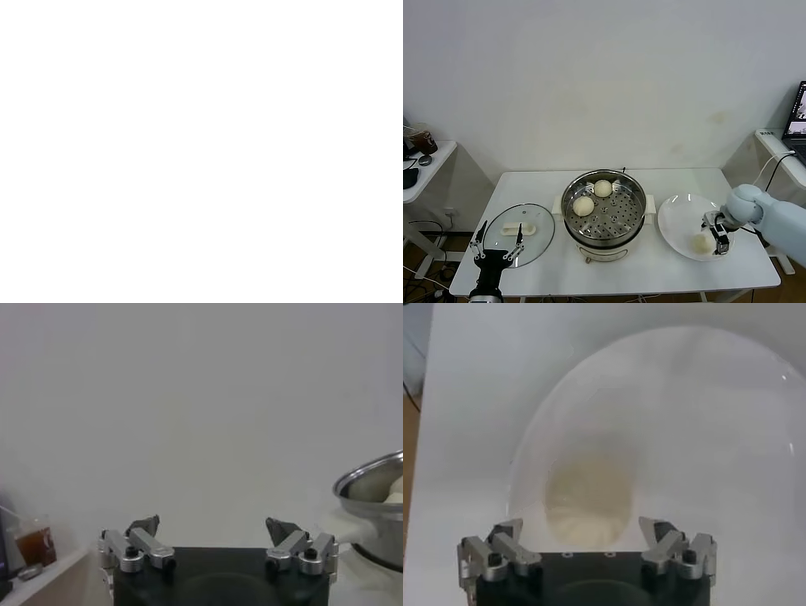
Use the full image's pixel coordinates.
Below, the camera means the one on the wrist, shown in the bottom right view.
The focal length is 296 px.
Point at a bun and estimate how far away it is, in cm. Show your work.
Location: (586, 497)
Opposite edges: (583, 545), (593, 455)
Apparent span = sqrt((593 - 583)^2 + (545 - 455)^2) = 91 px
Actual span: about 8.3 cm
Distance = focal length * actual span / apparent span = 296 * 8.3 / 91 = 27.0 cm
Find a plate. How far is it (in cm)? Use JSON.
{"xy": [726, 422], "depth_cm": 27.6}
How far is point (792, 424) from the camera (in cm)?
26.8
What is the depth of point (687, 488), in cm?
28.1
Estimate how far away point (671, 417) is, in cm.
27.1
